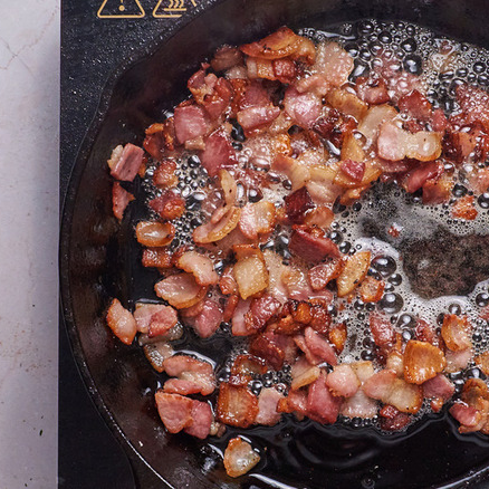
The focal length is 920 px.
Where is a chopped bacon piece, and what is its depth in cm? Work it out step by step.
Position in the image: (281, 46)
Edge pixels: (239, 47), (315, 48)
Size in the image = √((315 − 239)² + (48 − 47)²) = 76 px
Physical size ≈ 3.5 cm
Depth = focal length × physical size ÷ size in the image = 920 × 3.5 ÷ 76 = 42.4 cm
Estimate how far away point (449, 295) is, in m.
0.438
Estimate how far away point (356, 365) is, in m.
0.428
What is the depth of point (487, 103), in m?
0.439
